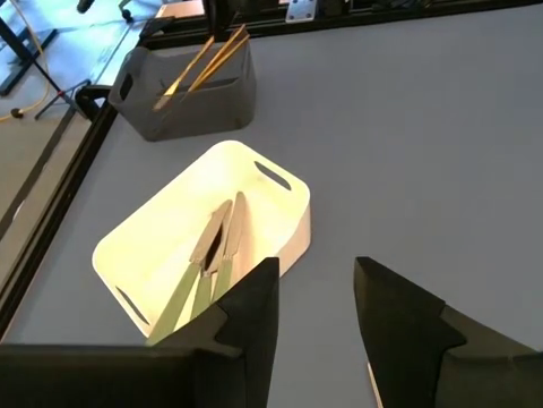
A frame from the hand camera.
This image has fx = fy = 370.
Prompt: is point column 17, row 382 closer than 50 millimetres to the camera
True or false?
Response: True

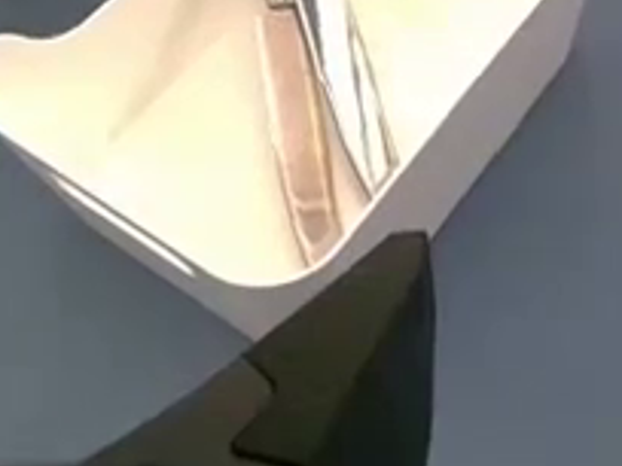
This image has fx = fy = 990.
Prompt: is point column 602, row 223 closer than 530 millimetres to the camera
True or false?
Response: True

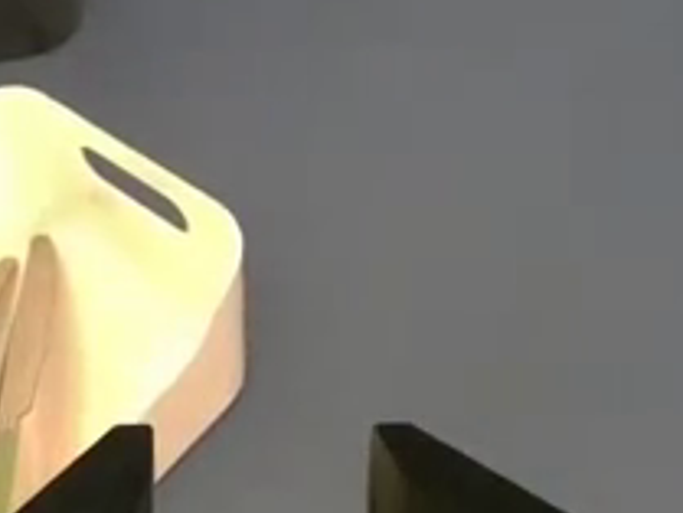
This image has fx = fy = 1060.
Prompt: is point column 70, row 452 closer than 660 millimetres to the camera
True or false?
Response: True

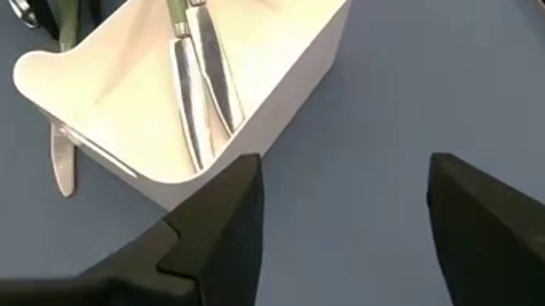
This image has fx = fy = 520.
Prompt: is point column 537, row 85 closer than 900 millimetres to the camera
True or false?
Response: True

